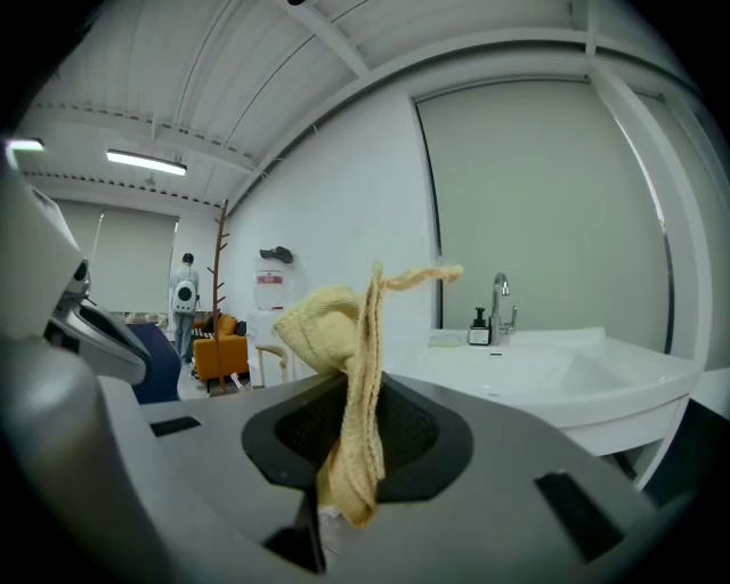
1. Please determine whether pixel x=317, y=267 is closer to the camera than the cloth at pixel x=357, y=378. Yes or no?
no
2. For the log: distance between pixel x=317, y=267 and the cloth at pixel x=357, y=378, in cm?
117 centimeters
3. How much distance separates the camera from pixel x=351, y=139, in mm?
1117 millimeters
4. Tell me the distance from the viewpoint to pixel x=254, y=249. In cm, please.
188 centimeters
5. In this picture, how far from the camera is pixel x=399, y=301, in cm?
85 centimeters
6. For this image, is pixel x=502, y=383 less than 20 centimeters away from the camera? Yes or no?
no
